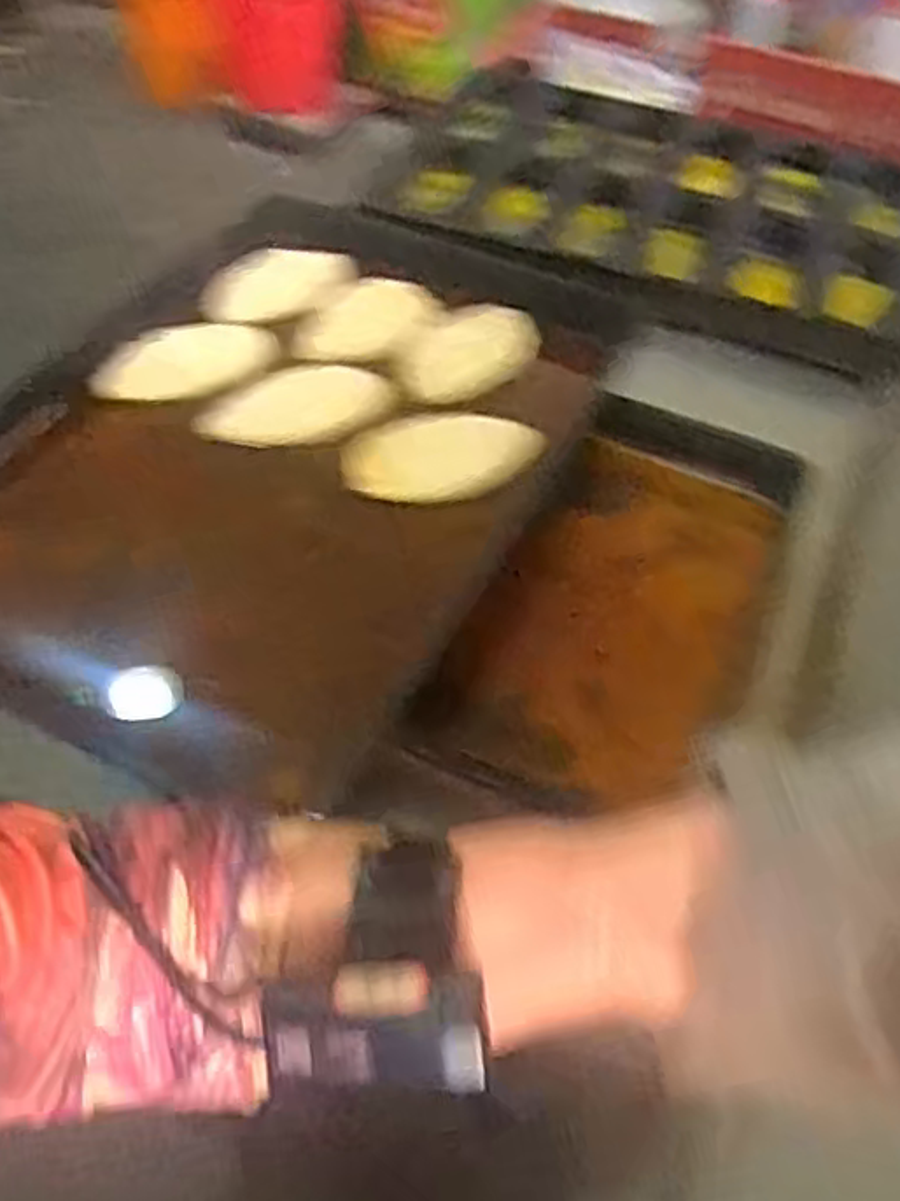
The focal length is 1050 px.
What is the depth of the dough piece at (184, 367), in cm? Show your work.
Edge pixels: (91, 374), (279, 349)
True span ≈ 15.9 cm
Span in pixels = √((279 − 91)² + (374 − 349)²) = 190 px
Depth = focal length × true span ÷ span in pixels = 1050 × 15.9 ÷ 190 = 87.9 cm
